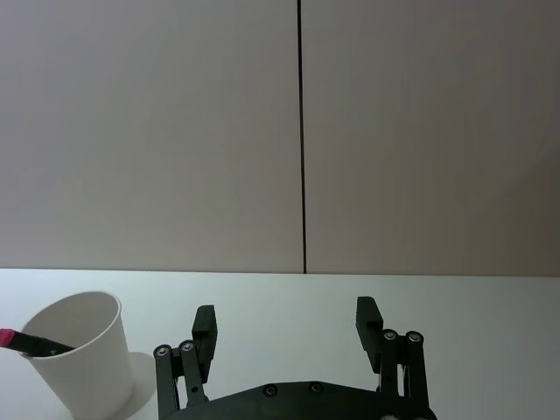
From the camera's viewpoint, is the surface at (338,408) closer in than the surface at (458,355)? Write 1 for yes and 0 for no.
1
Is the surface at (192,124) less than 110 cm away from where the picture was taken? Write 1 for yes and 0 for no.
1
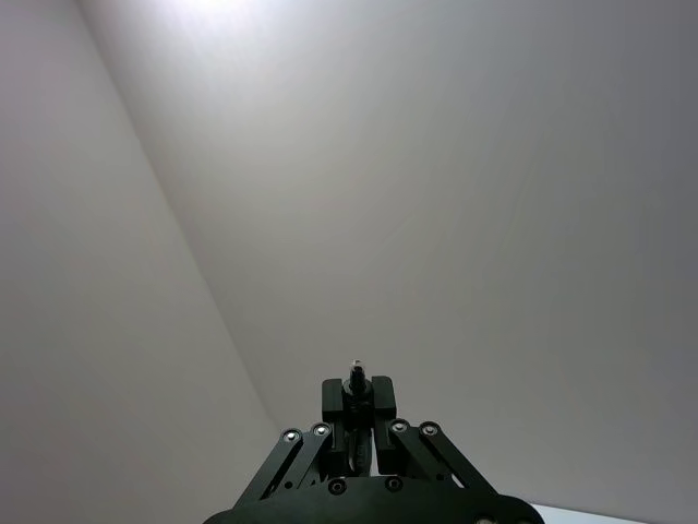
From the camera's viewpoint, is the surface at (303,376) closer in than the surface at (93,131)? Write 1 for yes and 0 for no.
0
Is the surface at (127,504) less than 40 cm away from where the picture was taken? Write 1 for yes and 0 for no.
0
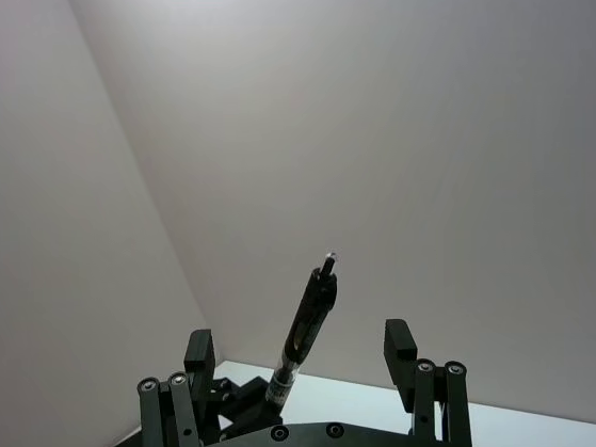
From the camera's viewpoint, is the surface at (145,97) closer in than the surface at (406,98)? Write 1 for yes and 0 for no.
0
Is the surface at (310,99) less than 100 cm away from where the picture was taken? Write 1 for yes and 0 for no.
1
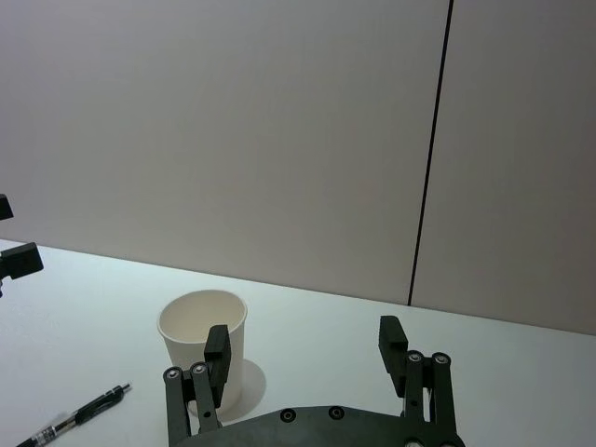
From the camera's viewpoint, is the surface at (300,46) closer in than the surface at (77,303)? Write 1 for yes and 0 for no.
1
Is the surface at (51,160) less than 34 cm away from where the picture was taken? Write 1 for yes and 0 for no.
0
